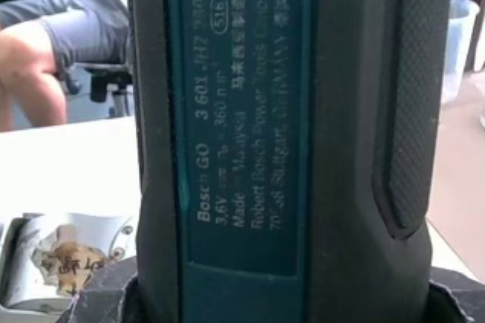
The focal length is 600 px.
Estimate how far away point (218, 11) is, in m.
0.061
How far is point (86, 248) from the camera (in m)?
0.258
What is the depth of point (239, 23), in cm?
6.0
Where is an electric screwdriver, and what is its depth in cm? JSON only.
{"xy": [289, 35], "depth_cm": 6.0}
